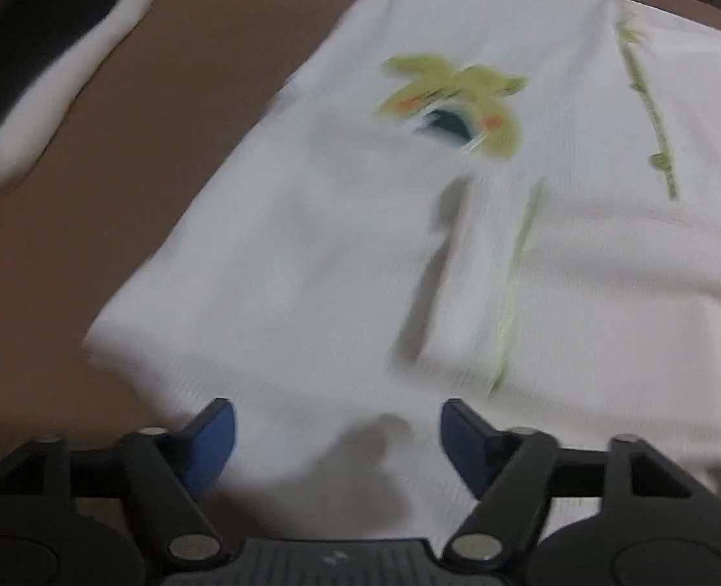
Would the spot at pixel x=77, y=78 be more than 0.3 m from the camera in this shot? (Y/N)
Y

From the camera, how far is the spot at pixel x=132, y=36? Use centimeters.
The spot at pixel x=132, y=36 sits about 42.4 cm away.

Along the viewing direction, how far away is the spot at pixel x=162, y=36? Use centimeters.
It's 41.1 cm away.

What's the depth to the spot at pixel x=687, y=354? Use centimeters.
It's about 19.8 cm away.

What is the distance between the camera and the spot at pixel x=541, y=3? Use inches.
Maybe 16.8 in.

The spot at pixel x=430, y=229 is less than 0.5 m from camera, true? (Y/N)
Y

